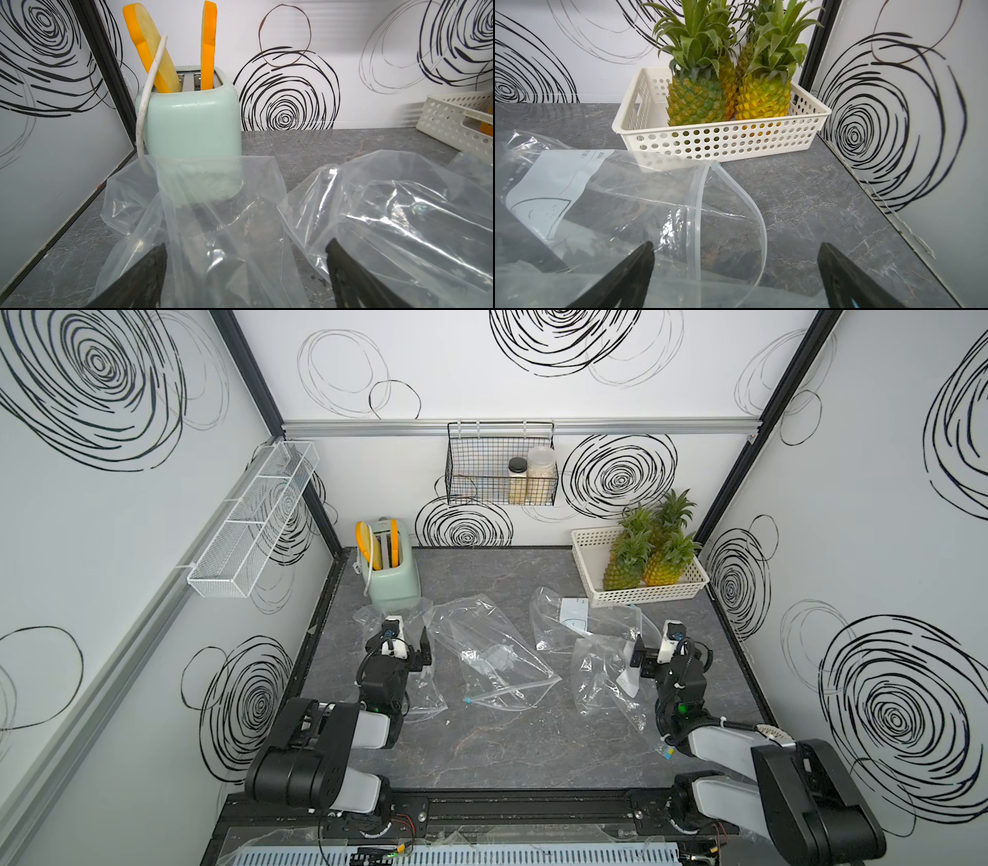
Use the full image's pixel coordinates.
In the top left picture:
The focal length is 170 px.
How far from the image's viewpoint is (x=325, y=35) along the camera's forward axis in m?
0.401

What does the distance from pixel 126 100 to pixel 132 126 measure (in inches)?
2.64

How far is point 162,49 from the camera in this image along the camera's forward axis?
0.678 feet

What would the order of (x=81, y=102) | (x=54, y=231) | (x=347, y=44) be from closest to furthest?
(x=54, y=231)
(x=81, y=102)
(x=347, y=44)

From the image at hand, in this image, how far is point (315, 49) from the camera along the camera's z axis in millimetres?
416

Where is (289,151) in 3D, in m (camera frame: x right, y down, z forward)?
(0.102, -0.009, 0.397)

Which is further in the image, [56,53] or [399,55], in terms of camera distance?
[399,55]

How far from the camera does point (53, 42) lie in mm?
305

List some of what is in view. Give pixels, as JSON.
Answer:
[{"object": "bag", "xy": [212, 239]}]

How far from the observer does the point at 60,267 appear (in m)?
0.209

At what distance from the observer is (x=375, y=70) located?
0.442 m

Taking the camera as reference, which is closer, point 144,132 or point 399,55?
point 144,132

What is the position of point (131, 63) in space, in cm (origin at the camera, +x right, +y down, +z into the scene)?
(-27.8, -21.2, 42.3)

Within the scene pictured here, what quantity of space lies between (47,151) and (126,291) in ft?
1.208

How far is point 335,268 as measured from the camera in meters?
0.085

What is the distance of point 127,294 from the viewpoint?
6.5 centimetres

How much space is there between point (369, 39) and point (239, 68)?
12.30 inches

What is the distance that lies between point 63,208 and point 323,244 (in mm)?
433
